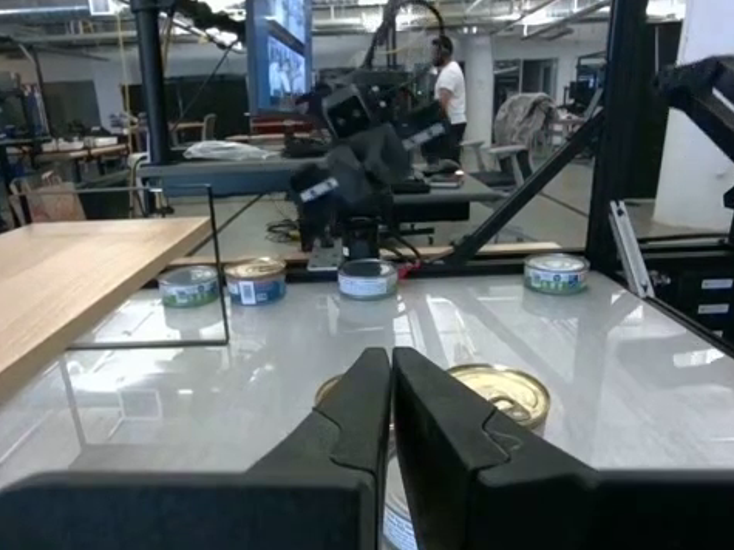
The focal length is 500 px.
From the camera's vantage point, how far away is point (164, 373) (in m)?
0.500

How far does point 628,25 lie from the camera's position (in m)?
0.666

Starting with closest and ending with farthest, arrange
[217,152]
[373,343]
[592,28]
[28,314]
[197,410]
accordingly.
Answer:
[28,314] < [197,410] < [373,343] < [217,152] < [592,28]

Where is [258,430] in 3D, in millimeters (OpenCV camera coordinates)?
(-90, 129, 409)

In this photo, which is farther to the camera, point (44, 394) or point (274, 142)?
point (274, 142)

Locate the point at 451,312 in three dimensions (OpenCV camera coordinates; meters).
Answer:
(0.105, 0.047, 0.630)

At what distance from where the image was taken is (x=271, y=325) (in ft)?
1.993

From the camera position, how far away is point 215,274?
0.707 meters

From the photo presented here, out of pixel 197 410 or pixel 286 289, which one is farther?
pixel 286 289

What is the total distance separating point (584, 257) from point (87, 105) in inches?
193.63

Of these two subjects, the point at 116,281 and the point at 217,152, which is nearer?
the point at 116,281

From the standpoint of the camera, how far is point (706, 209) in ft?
13.621

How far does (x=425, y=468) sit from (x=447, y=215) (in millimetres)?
1069

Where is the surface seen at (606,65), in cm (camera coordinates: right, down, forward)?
(32.3, -28.3, 69.0)

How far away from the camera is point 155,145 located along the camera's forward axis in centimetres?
112.1

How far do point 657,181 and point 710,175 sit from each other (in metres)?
0.626

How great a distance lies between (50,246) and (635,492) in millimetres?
472

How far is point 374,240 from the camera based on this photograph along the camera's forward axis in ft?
2.502

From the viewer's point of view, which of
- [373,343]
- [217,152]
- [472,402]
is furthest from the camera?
[217,152]

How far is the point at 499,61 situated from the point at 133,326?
166.15 inches

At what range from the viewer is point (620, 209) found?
731mm

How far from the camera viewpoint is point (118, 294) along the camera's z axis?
0.312 meters

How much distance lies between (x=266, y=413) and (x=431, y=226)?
2.589ft
